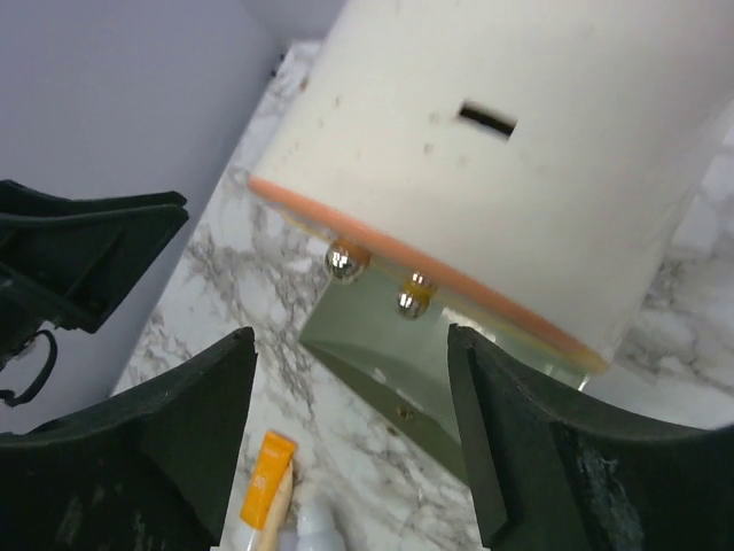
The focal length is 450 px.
Is the distance from the camera to the point at (x=312, y=463) greater than the distance to the point at (x=148, y=281)? True or false?
false
In this picture, how far from the camera is the point at (x=366, y=72)? Report lengths in cm. Roughly is fine.
approximately 20 centimeters
For the point at (x=26, y=110) and the point at (x=465, y=102), whose distance to the camera is larger?
the point at (x=26, y=110)
Between the point at (x=366, y=72) and the point at (x=430, y=476), how far is it? Report lengths in cm. Roughly is fine.
approximately 33 centimeters
How far does the point at (x=475, y=96) lie from the point of view of this shot? Report lengths in cm. Roughly is fine.
approximately 17 centimeters
For this image, determine the depth of the point at (x=430, y=476). Report lengths in cm. Roughly is fine.
approximately 39 centimeters
Length of the straight line joining the point at (x=26, y=110) and the point at (x=465, y=102)? Report lengths in cm. Roughly is fine.
approximately 61 centimeters
